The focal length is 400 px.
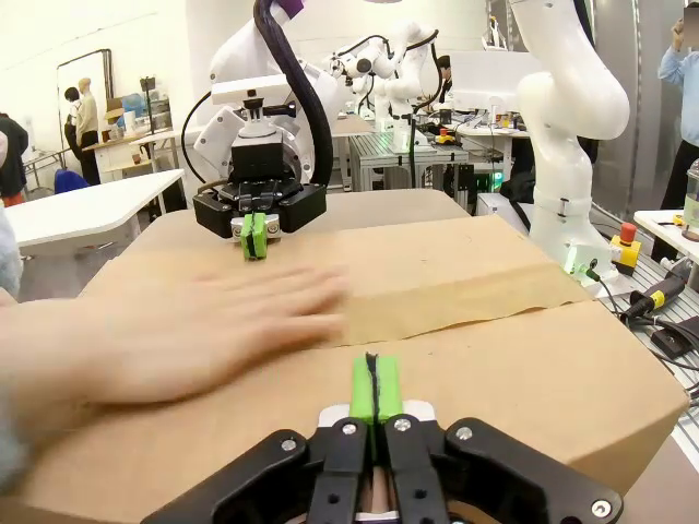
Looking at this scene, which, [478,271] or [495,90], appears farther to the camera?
[495,90]

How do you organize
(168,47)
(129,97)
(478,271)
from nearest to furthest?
(478,271)
(168,47)
(129,97)

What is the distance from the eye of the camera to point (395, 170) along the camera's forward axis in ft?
8.385

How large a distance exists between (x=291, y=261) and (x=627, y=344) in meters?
0.233

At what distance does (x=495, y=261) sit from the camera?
26.6 centimetres

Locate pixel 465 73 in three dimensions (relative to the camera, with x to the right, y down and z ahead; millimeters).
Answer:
(696, -1139, 2063)

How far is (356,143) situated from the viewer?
8.022 feet

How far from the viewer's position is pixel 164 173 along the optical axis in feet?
4.219

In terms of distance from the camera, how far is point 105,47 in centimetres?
377.2

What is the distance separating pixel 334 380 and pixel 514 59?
2.320 meters

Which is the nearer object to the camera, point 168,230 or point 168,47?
point 168,230

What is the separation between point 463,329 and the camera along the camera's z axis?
20.2cm

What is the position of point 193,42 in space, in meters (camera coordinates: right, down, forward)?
(-1.344, -1.973, 2.888)

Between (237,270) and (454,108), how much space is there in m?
2.261

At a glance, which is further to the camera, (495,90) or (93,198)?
(495,90)

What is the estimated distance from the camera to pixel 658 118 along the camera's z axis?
2.364 m

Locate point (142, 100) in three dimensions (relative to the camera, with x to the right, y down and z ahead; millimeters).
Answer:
(-2389, -1940, 3900)

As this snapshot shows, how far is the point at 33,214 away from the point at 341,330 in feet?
4.472

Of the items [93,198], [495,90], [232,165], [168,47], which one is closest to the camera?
[232,165]

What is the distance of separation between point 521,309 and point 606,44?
3.945 meters

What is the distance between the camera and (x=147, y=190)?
1.079 metres

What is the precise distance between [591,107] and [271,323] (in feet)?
1.864

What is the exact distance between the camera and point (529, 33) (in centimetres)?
49.6
